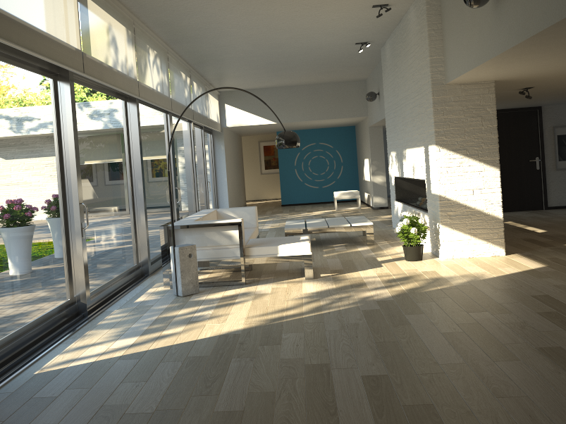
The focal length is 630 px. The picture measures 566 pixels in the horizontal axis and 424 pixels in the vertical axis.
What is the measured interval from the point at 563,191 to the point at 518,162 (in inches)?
39.1

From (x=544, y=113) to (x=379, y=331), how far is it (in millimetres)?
9073

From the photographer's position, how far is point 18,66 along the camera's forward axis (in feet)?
15.0

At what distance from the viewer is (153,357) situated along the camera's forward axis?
4.04 metres

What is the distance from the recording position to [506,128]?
12.0 metres

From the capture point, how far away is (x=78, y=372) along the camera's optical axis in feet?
12.6

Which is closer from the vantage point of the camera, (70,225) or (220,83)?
(70,225)

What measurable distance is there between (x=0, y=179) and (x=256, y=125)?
11.0 meters

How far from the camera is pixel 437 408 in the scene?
2.98m

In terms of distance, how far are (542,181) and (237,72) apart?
6132 mm

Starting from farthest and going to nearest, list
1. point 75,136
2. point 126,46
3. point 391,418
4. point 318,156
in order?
1. point 318,156
2. point 126,46
3. point 75,136
4. point 391,418

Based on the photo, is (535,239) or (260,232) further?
(260,232)

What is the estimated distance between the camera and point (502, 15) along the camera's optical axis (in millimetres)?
4960

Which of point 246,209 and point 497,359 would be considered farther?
point 246,209

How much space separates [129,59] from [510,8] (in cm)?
401

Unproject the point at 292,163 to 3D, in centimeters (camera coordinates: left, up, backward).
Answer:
(-26, 143, -1821)

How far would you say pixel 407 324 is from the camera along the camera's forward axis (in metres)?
4.48

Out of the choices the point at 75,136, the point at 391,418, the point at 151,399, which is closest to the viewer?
the point at 391,418

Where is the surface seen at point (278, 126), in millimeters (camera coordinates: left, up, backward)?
(128, 2186, -15866)

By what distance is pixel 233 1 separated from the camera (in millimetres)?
6848

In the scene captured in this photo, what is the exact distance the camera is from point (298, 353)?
3937mm

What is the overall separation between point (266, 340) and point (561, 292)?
8.23 ft

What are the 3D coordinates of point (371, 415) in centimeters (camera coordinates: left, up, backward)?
(-40, -93, -293)
